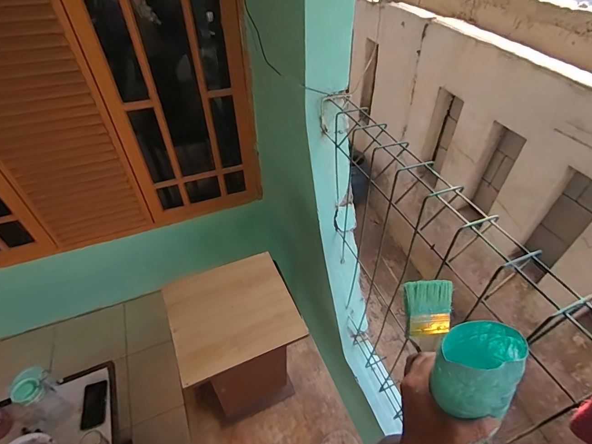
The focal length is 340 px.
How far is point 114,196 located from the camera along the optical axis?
6.597 ft

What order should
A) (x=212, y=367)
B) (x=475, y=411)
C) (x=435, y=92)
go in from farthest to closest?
(x=435, y=92), (x=212, y=367), (x=475, y=411)

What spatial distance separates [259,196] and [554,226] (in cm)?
166.1

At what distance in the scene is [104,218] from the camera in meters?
2.060

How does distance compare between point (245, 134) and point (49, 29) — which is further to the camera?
point (245, 134)

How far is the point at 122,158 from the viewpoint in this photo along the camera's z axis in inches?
67.61

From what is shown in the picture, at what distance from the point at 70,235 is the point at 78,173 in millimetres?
406

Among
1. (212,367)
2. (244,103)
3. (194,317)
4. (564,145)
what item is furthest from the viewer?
(244,103)

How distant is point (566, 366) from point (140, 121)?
3088 millimetres

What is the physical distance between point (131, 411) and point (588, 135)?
2.741 meters

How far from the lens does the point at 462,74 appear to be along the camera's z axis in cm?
176.6

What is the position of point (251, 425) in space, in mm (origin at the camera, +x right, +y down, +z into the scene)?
(-145, 678, 1126)

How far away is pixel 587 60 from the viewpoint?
4.591 ft

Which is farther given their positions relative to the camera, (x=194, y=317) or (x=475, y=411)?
(x=194, y=317)

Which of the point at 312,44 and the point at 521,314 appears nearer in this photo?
the point at 312,44

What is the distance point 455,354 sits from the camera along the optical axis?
42.0 centimetres

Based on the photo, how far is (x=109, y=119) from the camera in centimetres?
158.6

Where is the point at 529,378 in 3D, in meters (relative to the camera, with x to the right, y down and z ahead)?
(1.411, 0.942, 1.953)

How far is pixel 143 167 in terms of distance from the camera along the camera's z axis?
69.96 inches

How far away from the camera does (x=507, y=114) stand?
1604 mm

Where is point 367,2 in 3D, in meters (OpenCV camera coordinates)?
(0.517, -1.564, 2.364)

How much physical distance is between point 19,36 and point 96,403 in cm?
144.4

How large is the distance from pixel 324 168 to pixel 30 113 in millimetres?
1342
